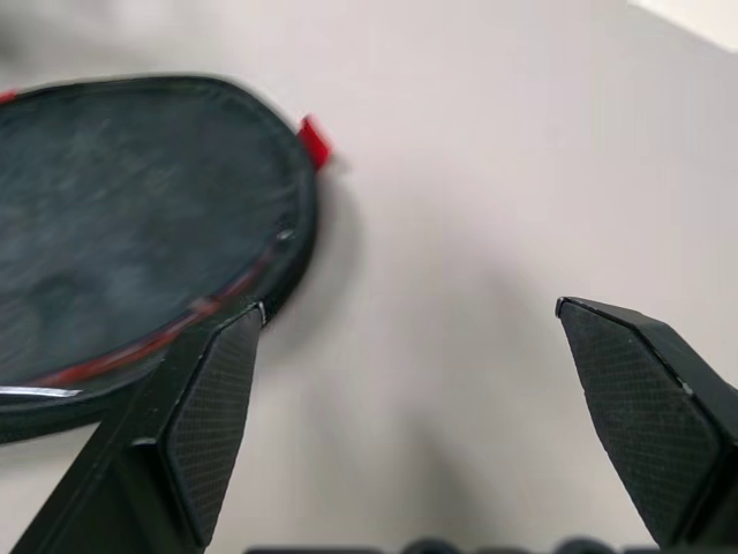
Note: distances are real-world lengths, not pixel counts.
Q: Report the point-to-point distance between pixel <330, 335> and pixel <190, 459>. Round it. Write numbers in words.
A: eleven centimetres
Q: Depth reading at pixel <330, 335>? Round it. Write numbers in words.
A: seventeen centimetres
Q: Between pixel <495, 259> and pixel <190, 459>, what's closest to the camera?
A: pixel <190, 459>
